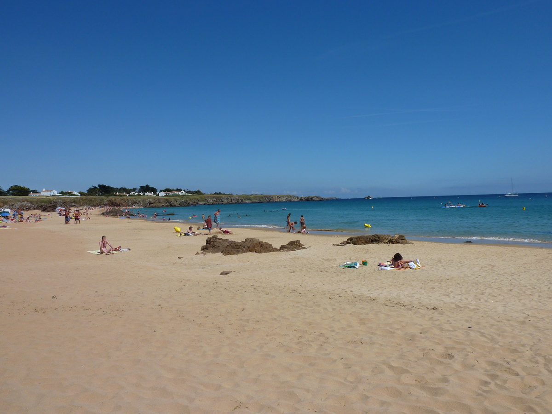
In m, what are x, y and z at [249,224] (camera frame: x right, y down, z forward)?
(-3.34, 2.14, 39.97)

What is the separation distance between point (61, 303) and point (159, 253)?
8536 millimetres

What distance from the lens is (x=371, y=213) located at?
185 feet

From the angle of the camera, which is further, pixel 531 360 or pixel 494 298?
pixel 494 298

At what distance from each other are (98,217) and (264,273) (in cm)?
4392

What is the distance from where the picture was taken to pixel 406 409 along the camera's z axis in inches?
132

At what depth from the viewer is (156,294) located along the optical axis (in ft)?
25.5

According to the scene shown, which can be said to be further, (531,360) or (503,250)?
(503,250)

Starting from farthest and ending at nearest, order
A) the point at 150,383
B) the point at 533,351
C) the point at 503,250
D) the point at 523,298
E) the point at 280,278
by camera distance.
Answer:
the point at 503,250 → the point at 280,278 → the point at 523,298 → the point at 533,351 → the point at 150,383

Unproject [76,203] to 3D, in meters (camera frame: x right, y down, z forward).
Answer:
(-47.60, -0.82, 76.69)

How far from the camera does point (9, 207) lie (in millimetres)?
62125

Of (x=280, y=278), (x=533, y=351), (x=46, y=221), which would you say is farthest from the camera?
(x=46, y=221)

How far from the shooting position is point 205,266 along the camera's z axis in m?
12.1

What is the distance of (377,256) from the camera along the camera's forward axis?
13914 mm

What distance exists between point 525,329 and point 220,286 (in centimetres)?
652

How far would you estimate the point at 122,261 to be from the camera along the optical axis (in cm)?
1284

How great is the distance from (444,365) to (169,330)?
13.9 ft

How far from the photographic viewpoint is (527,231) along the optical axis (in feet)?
84.0

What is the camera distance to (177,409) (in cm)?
331

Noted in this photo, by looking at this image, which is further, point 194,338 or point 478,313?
point 478,313

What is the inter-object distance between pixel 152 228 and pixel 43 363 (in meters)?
28.3

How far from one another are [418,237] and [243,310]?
66.0 feet

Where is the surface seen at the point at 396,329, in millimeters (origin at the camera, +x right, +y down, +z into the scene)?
(2088, 2120, 5590)
